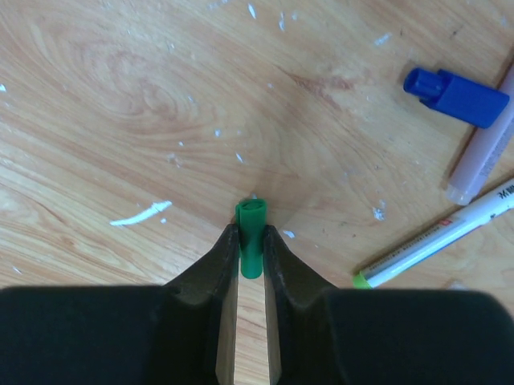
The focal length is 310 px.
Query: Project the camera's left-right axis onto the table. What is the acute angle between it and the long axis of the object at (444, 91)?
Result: 19 degrees
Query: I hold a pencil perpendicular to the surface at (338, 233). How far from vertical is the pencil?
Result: 0 degrees
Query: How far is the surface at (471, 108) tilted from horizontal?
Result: 1 degree
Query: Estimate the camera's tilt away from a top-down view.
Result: 31 degrees
